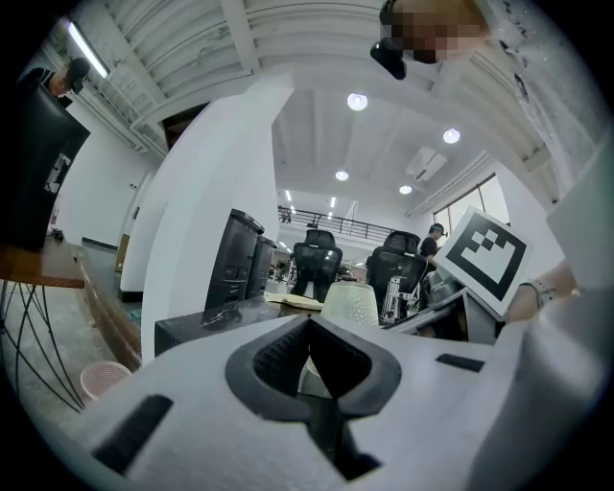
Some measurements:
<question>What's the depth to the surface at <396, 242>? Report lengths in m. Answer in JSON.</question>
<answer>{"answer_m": 1.041}</answer>
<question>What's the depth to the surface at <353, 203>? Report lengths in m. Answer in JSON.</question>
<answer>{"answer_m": 6.721}</answer>
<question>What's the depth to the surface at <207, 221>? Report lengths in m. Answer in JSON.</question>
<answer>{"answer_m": 0.582}</answer>
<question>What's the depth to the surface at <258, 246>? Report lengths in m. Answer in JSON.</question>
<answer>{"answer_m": 1.822}</answer>
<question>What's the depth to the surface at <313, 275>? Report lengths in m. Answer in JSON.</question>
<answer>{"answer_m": 1.438}</answer>
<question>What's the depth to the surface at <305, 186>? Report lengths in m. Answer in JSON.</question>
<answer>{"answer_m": 6.702}</answer>
